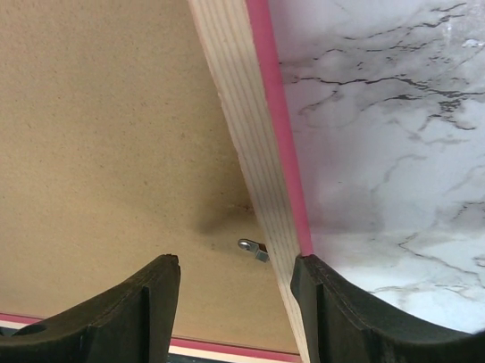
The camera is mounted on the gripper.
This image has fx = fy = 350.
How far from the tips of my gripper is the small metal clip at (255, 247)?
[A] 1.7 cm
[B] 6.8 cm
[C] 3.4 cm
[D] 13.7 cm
A
